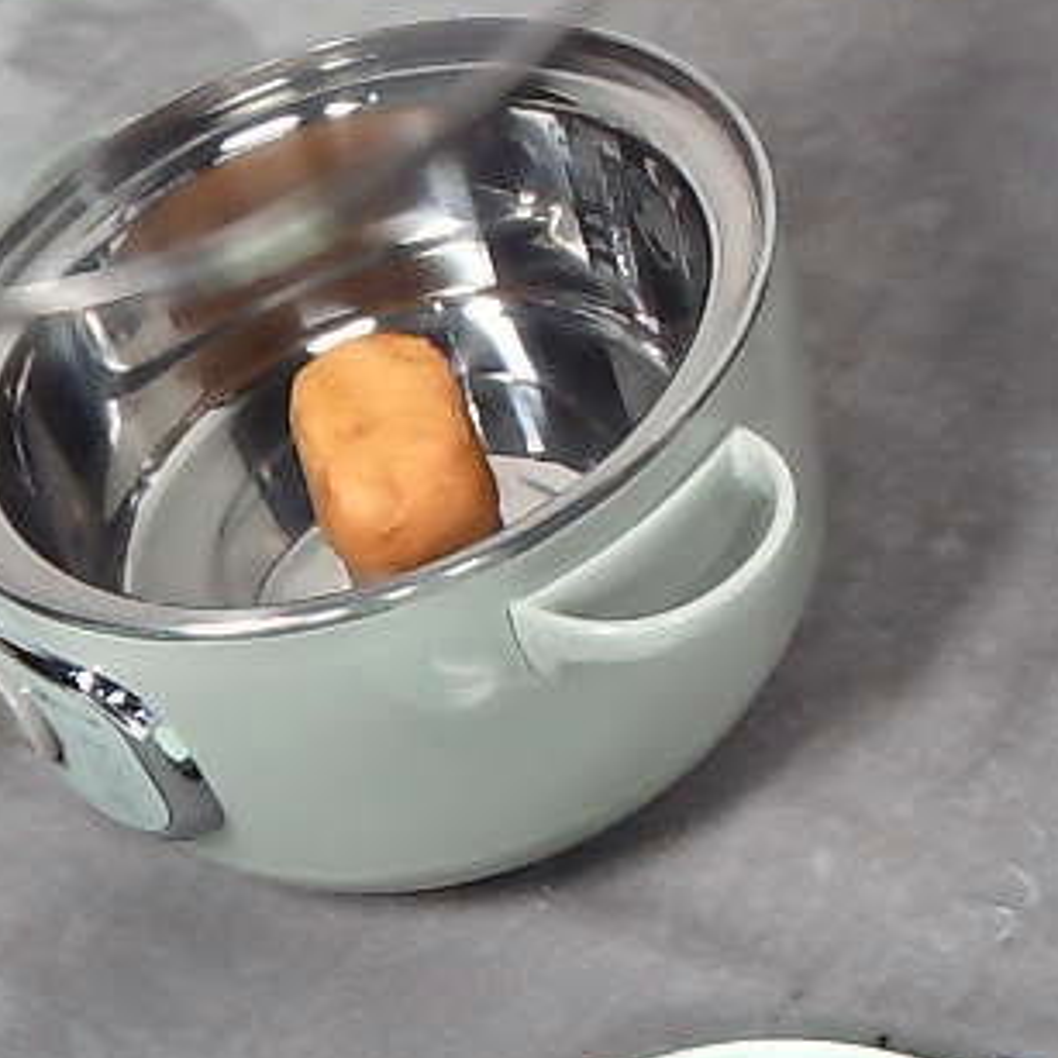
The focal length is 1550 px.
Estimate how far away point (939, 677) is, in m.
0.452
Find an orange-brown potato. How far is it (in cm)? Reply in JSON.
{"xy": [391, 446], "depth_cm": 42.6}
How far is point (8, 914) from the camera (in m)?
0.491
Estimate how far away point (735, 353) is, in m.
0.361
